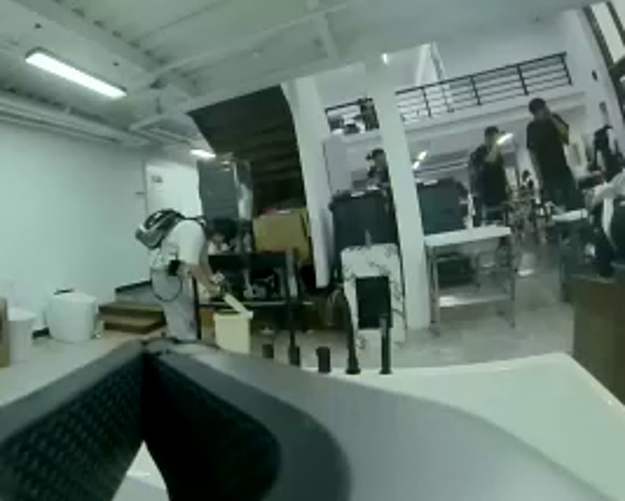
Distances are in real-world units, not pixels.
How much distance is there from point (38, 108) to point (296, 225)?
304.1 centimetres

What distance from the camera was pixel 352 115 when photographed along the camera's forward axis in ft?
29.945

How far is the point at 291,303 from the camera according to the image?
3399 mm

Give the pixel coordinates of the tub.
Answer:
(516, 406)

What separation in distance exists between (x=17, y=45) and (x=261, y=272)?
3.514 m

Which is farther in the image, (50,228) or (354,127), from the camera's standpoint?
(354,127)

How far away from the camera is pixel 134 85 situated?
3.401 m

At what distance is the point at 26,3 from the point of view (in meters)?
1.404

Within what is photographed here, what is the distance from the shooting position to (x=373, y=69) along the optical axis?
352.3 centimetres

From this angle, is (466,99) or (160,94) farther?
(466,99)

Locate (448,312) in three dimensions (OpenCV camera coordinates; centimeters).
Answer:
(141.2, 64.8, 401.4)

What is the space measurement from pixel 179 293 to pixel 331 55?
2.786m

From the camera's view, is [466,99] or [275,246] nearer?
[275,246]

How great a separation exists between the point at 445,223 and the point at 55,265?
14.237 ft

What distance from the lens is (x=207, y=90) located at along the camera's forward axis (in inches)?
153.15

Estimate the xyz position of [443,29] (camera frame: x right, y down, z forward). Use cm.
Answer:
(150.5, -208.8, 340.7)

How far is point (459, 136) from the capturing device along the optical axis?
8.578 m

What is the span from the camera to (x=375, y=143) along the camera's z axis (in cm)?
870.4
